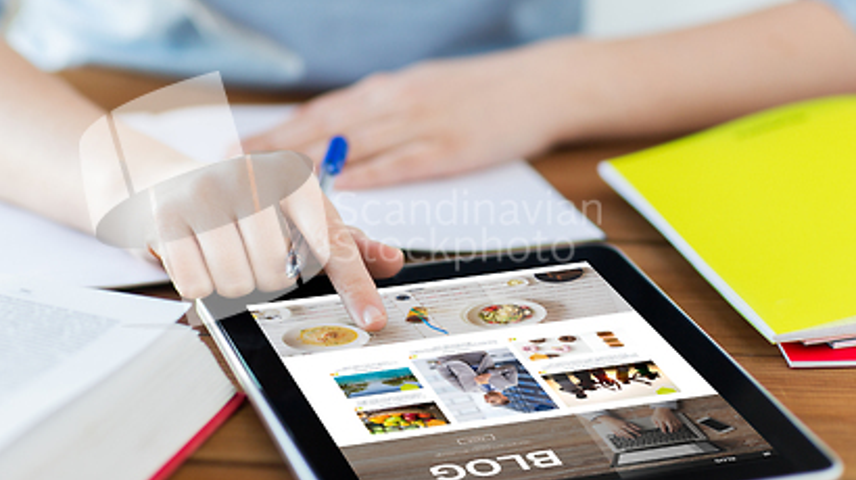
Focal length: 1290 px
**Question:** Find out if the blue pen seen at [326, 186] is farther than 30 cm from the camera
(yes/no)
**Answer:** yes

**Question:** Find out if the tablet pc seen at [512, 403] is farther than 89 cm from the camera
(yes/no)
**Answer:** no

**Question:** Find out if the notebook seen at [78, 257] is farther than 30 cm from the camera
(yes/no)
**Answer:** yes

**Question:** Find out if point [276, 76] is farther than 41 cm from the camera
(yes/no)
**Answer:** yes

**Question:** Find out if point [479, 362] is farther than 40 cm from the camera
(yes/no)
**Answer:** yes

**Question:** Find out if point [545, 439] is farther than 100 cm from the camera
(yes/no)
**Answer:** no

